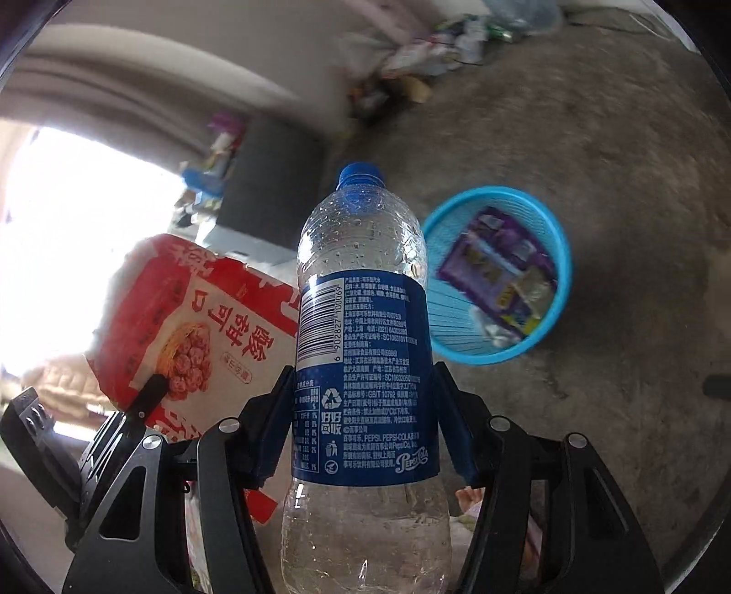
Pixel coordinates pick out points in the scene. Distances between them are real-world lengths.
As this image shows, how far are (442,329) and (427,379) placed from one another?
1.218 ft

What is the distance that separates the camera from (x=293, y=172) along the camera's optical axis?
113.7cm

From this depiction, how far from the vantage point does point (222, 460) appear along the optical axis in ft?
0.20

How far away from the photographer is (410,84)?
2.717 feet

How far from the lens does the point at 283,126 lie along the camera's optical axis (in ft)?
3.58

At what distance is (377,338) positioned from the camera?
0.10 m

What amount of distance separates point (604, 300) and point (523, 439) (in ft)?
1.65

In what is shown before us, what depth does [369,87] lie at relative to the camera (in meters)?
0.88

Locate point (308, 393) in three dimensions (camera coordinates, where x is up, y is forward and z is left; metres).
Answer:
(-0.033, 0.097, 0.020)

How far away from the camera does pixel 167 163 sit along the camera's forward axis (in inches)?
40.14

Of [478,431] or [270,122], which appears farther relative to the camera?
[270,122]

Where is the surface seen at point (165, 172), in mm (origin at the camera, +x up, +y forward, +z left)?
(644, 1038, 990)

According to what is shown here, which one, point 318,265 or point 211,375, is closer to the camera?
point 318,265

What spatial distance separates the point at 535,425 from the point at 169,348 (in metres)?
0.58

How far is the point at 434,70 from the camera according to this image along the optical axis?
0.78 metres

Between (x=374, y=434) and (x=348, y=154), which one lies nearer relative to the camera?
(x=374, y=434)

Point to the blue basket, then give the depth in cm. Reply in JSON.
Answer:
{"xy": [498, 274], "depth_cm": 44.8}

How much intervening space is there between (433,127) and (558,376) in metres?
0.80
